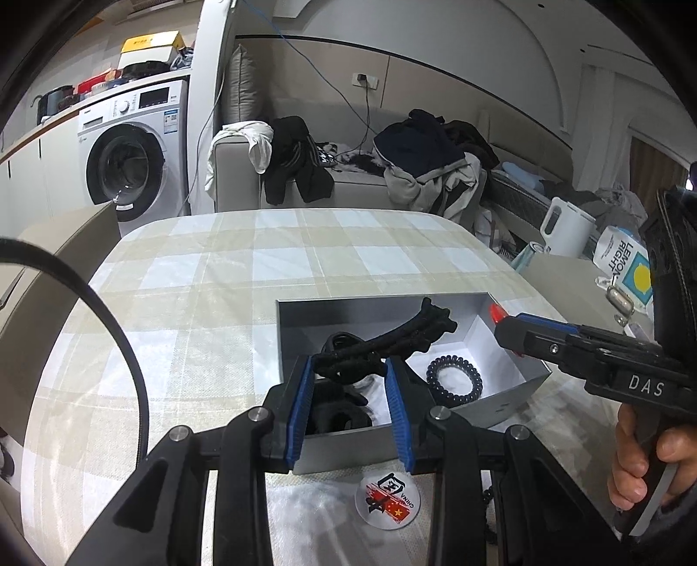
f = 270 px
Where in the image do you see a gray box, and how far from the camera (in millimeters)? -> (x=501, y=409), 154 mm
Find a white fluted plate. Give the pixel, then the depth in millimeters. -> The camera can't see the white fluted plate from here.
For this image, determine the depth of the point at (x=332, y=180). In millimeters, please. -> Around 1027 mm
